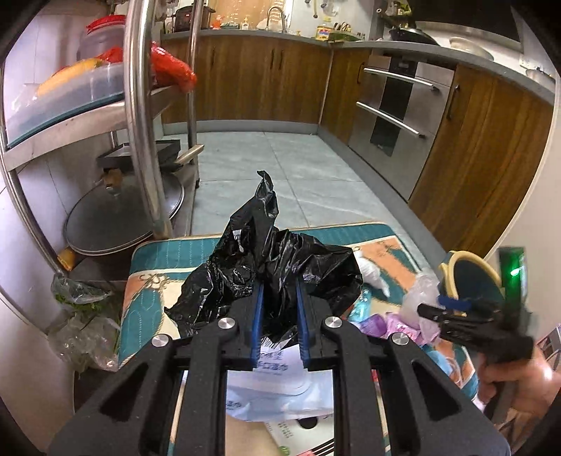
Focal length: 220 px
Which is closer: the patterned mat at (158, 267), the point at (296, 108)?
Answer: patterned mat at (158, 267)
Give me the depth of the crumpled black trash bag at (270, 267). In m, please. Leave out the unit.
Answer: 0.110
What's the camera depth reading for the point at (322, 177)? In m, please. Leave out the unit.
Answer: 1.066
